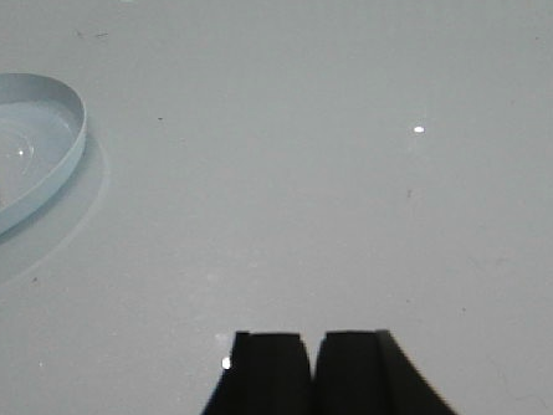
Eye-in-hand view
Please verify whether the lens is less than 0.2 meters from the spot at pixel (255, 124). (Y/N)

N

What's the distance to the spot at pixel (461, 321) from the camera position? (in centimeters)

Somewhere near 26.8 centimeters.

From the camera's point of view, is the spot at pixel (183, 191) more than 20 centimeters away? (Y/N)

Y

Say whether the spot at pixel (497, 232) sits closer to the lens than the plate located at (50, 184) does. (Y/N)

Y

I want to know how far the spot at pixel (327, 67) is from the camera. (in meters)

Depth: 0.447 meters.

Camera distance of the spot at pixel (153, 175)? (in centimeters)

It's about 37.9 centimeters away.

